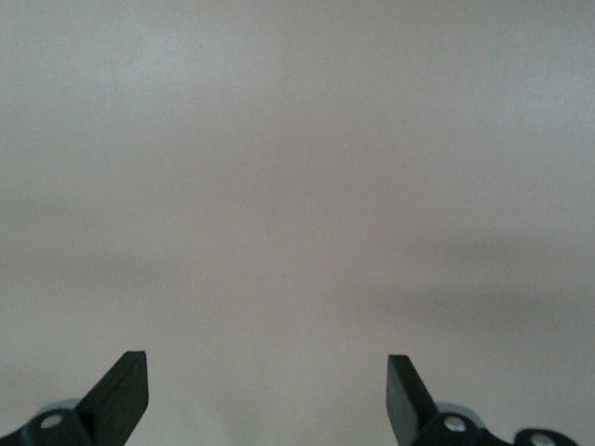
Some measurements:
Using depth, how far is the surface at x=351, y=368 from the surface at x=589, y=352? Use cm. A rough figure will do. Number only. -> 33
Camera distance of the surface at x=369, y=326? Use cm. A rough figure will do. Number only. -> 58
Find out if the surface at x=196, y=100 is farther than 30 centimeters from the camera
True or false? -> true
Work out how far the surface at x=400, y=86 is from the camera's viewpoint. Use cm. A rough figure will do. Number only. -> 51
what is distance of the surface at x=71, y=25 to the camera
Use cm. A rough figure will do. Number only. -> 53
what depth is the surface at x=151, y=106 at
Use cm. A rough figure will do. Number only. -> 54
